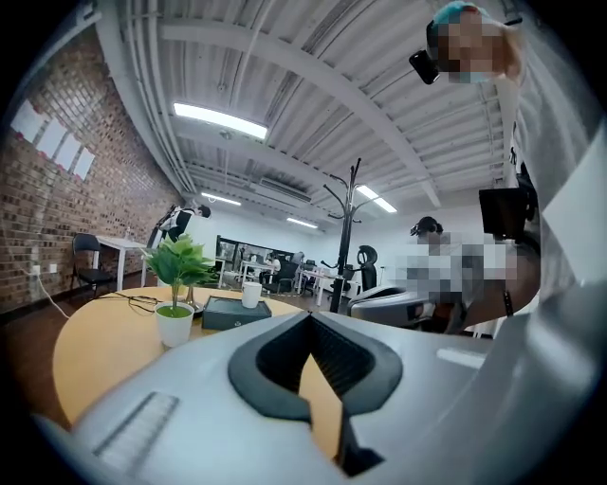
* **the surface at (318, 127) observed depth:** 183 cm
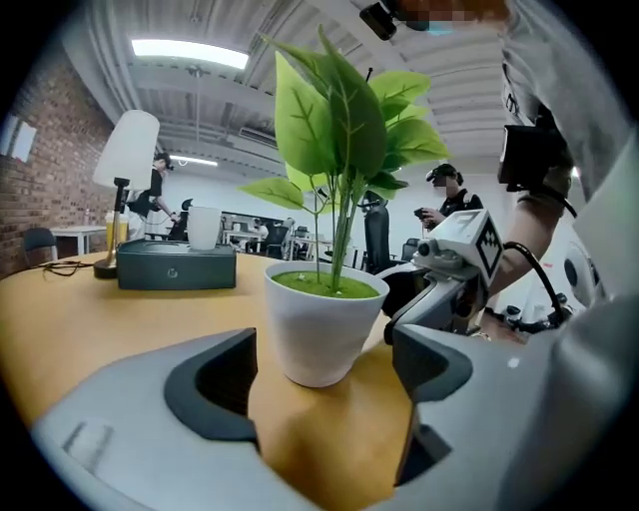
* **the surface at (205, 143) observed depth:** 235 cm
